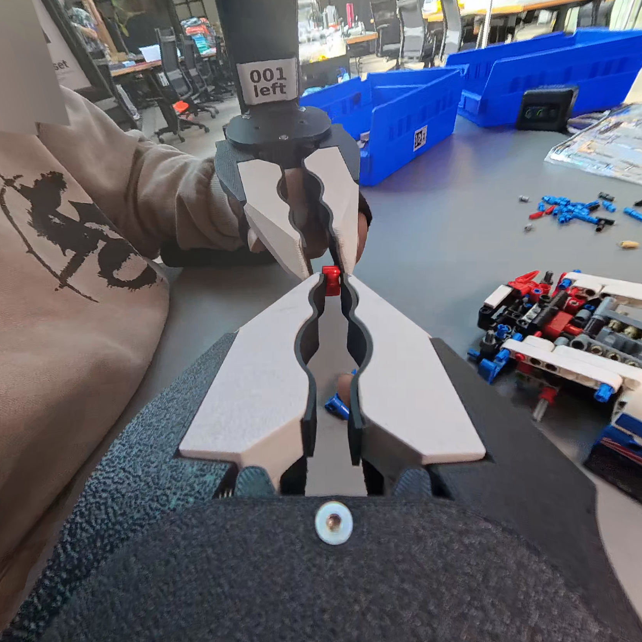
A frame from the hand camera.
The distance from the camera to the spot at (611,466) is 15.2 centimeters.
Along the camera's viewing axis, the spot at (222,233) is 33.0 centimeters out.
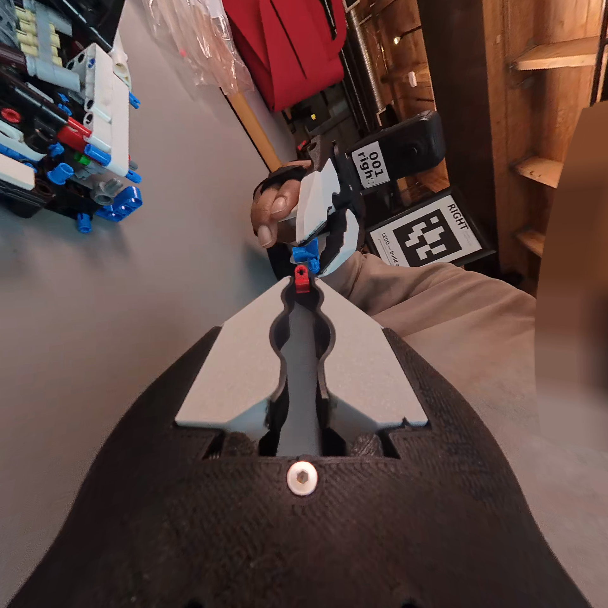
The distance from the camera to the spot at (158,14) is 30.3 centimeters.
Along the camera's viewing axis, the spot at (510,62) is 301.3 centimeters out.
